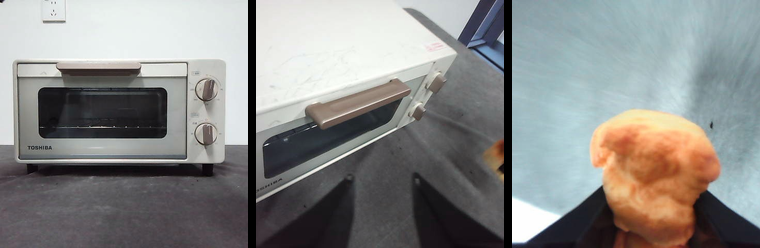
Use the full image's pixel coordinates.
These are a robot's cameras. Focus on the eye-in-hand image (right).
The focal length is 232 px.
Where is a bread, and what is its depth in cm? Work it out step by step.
Pixel: (655, 180)
Endpoints: (606, 196), (716, 154)
Span in pixels = sqrt((716 - 606)^2 + (196 - 154)^2) = 118 px
True span: about 4.2 cm
Depth = focal length * true span / span in pixels = 232 * 4.2 / 118 = 8.3 cm
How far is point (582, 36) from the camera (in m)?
0.20
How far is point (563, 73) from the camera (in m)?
0.22
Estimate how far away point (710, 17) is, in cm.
17.5
